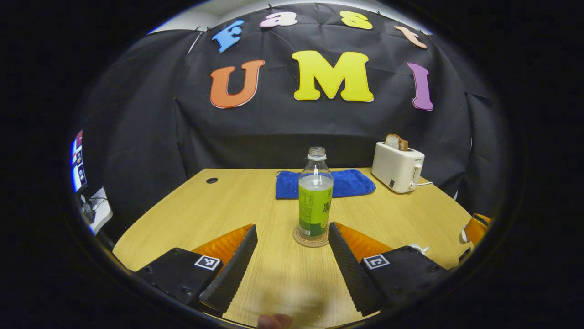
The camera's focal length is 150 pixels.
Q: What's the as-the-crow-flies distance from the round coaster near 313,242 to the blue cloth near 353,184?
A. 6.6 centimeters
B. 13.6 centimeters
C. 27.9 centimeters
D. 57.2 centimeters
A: C
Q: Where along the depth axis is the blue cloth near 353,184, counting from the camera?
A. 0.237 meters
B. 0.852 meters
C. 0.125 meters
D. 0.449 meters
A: D
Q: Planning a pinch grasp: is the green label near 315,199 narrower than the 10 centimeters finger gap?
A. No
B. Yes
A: B
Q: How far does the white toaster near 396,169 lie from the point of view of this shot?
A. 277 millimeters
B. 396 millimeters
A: B
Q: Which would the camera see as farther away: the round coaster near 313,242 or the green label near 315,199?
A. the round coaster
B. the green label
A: A
